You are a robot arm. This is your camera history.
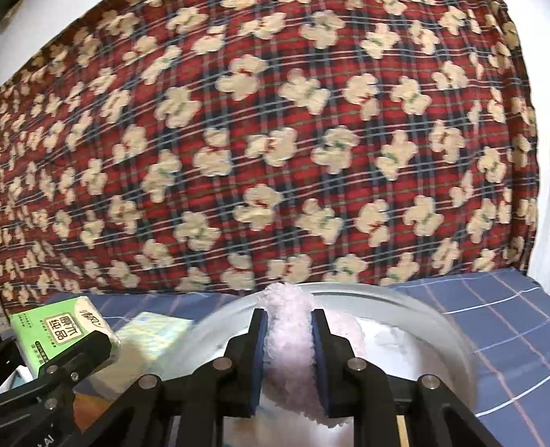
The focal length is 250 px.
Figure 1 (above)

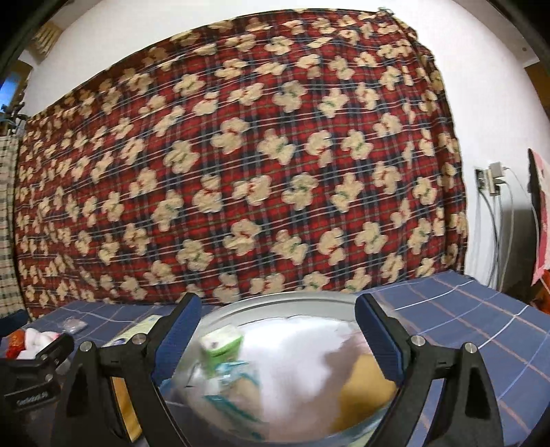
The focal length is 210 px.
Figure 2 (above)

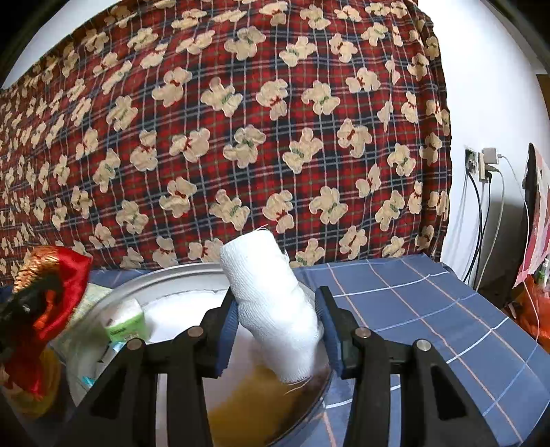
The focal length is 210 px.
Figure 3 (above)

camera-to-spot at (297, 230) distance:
40.8 cm
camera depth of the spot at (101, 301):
17.7 cm
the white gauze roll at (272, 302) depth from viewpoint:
9.3 cm
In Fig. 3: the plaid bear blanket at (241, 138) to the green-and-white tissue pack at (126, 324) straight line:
32.1 cm
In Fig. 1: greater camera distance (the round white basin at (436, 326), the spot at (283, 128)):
the spot at (283, 128)
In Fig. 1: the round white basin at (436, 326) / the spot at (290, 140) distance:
31.2 cm
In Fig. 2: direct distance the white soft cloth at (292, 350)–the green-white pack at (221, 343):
11.7 cm
